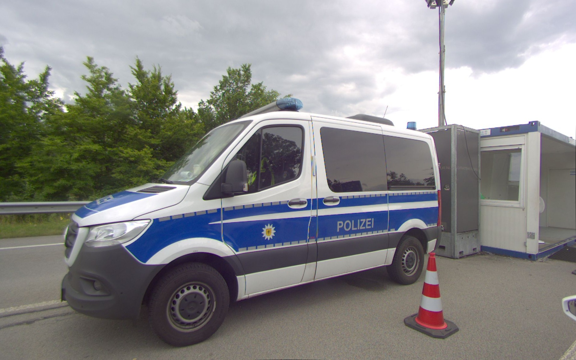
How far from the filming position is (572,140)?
8206 mm

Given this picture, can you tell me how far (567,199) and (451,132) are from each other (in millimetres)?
7580

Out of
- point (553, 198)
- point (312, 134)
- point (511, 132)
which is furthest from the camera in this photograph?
point (553, 198)

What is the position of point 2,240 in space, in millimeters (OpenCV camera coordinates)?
(-6397, 1255, 6576)

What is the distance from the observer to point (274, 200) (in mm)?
3175

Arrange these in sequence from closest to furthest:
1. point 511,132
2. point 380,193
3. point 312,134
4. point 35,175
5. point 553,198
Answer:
point 312,134
point 380,193
point 511,132
point 553,198
point 35,175

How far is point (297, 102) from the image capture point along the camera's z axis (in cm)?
350

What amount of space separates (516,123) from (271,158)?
5639 mm

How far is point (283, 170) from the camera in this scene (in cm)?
369

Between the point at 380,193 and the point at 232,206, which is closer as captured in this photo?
the point at 232,206

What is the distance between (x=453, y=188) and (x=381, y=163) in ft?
10.4

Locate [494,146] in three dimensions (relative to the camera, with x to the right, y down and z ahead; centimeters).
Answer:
(465, -79, 672)

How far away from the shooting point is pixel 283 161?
3.84 metres

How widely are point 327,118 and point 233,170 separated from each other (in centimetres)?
194

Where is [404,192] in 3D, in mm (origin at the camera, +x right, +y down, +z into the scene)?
(1718, 145, 4452)

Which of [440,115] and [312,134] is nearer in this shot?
[312,134]

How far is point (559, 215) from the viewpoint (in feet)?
33.8

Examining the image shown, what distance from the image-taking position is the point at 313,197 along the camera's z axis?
3.42 m

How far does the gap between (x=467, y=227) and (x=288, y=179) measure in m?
5.65

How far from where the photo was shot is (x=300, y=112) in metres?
3.51

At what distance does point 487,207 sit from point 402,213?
12.5 ft

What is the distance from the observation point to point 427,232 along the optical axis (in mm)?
4749

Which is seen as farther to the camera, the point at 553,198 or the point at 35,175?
the point at 35,175
